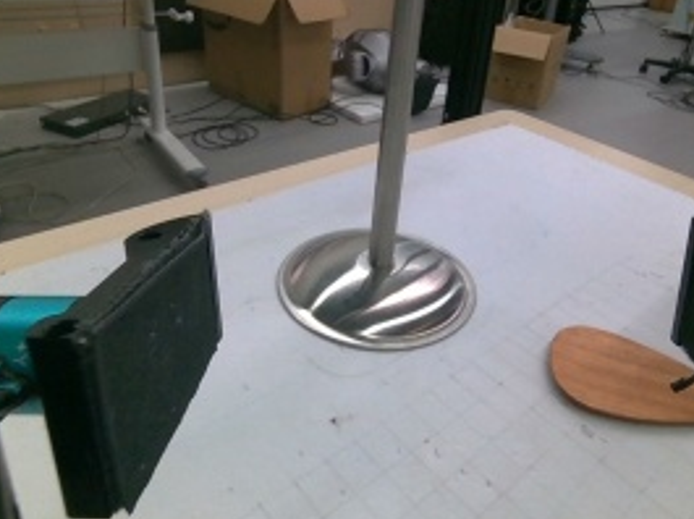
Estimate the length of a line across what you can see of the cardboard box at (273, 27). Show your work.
Real size ≈ 54.9 cm
Endpoints: (205, 15), (332, 38)
Size in the image = √((332 - 205)² + (38 - 15)²) = 129 px
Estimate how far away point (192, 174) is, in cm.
181.3
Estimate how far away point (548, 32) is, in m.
2.953
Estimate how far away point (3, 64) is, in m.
1.645
